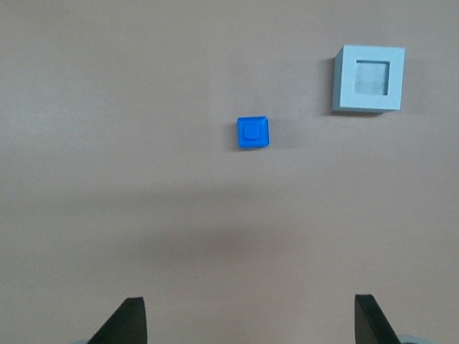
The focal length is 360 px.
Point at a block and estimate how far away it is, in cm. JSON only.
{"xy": [368, 71], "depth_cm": 53.0}
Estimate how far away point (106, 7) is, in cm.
58.8
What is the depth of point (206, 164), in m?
0.61
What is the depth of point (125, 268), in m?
0.63
